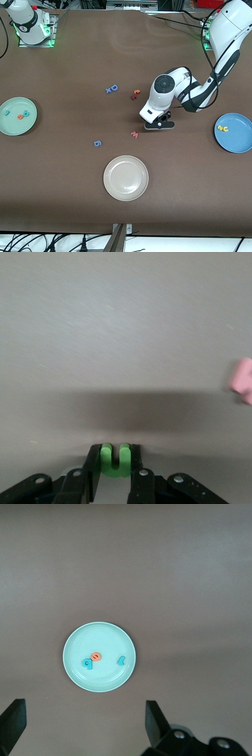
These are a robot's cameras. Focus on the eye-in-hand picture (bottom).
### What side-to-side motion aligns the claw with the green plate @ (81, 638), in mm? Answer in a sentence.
The side-to-side move that centers the gripper on the green plate @ (81, 638) is 39 millimetres left.

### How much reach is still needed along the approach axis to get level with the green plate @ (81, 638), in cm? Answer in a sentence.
In the gripper's forward direction, the gap from the tips to the green plate @ (81, 638) measures 40.4 centimetres.

